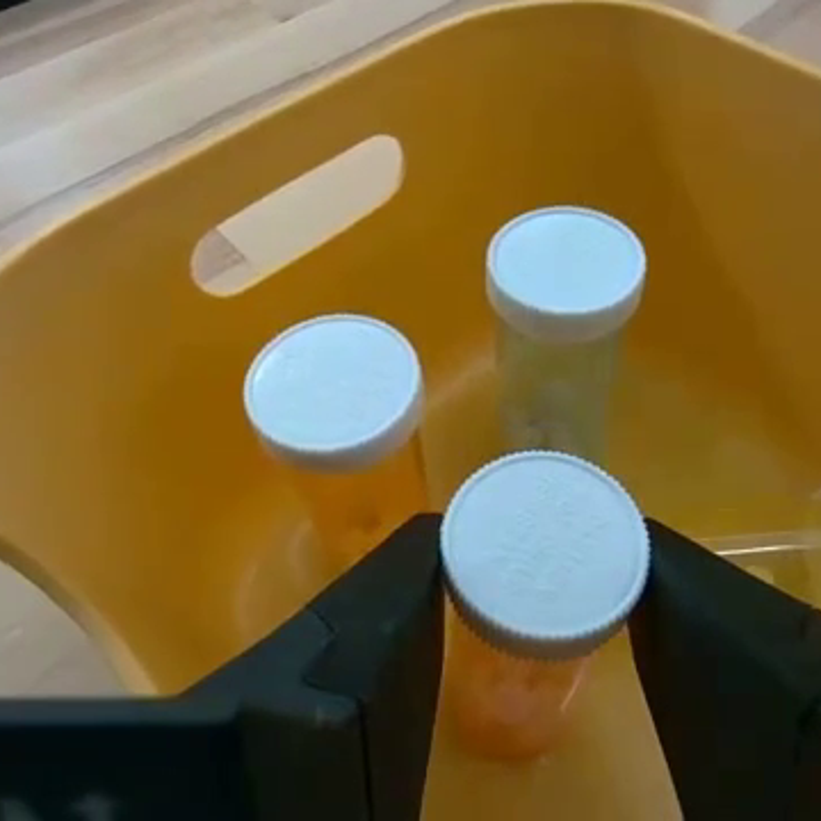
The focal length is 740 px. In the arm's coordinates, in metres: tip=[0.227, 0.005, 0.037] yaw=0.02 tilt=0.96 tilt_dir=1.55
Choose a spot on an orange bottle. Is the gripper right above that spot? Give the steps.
Orange bottle: at (530, 596)
Going straight down, the gripper lands at: (537, 546)
Error right in the picture ≈ -0.004 m
Error up in the picture ≈ -0.015 m
Picture right, in the arm's axes = (cos(yaw), sin(yaw)) = (cos(0.02), sin(0.02)) = (1.000, 0.020)
Picture up, in the arm's axes = (-sin(yaw), cos(yaw)) = (-0.020, 1.000)
Move = error right * picture right + error up * picture up = -0.004 * (1.000, 0.020) + (-0.015) * (-0.020, 1.000) = (-0.004, -0.015) m
Goal = tip + move = (0.227, 0.005) + (-0.004, -0.015) = (0.223, -0.010) m
Length of the move = sqrt((-0.004)^2 + (-0.015)^2) = 0.016 m
Lined up (within 0.02 m)? 0.016 < 0.02, so yes
